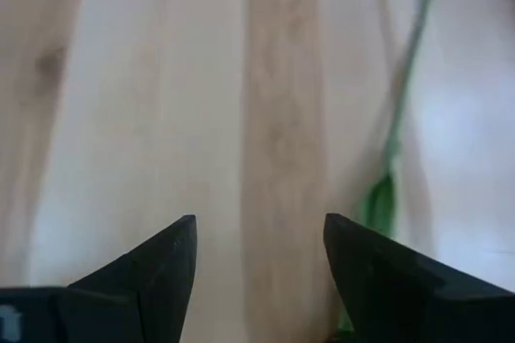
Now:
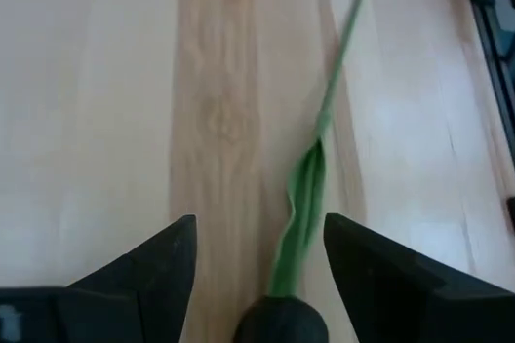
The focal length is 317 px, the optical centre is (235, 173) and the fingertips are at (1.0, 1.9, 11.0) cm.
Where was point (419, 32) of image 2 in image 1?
[486, 49]
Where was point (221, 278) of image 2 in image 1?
[294, 311]
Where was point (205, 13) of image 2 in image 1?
[271, 37]
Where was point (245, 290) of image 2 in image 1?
[317, 324]
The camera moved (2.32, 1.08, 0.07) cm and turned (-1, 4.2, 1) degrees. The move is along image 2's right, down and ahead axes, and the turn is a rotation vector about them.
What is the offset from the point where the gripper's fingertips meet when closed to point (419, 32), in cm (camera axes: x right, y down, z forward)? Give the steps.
Match in image 1: (486, 49)
Lens distortion: small
With the camera's turn undone = (486, 49) rotated by (1, -4.2, -1) degrees = (450, 45)
Shift in x = 450 - 419 = 31 px
Pixels from centre = 450 - 235 = 215 px
Depth = (focal length × move right - pixels from centre × move ahead) / shift = (317 × 2.32 - 215 × 0.07) / 31 = (735.44 - 15.05) / 31 = 720.39 / 31 = 23.2 cm
Right of the camera ≈ 13.7 cm
Down from the camera ≈ -10.5 cm
From the fingertips = (right, down, depth) - fingertips = (13.7, -10.5, 23.2) - (1.0, 1.9, 11.0) = (12.7, -12.4, 12.2) cm
If I closed now, would that point be between the fingertips? no
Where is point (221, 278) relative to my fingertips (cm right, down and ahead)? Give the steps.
Match in image 1: (294, 311)
Lens distortion: small
With the camera's turn undone = (294, 311) rotated by (1, -4.2, -1) degrees = (272, 302)
Shift in x = 272 - 221 = 51 px
Pixels from centre = 272 - 235 = 37 px
Depth = (focal length × move right - pixels from centre × move ahead) / shift = (317 × 2.32 - 37 × 0.07) / 51 = (735.44 - 2.59) / 51 = 732.85 / 51 = 14.4 cm
Right of the camera = (x - centre x) × depth / focal length = (221 - 235) × 14.4 / 317 = -0.6 cm
Down from the camera = (y - centre y) × depth / focal length = (278 - 173) × 14.4 / 317 = 4.8 cm
From the fingertips = (right, down, depth) - fingertips = (-0.6, 4.8, 14.4) - (1.0, 1.9, 11.0) = (-1.6, 2.9, 3.4) cm
If I closed now, would that point be between the fingertips? no
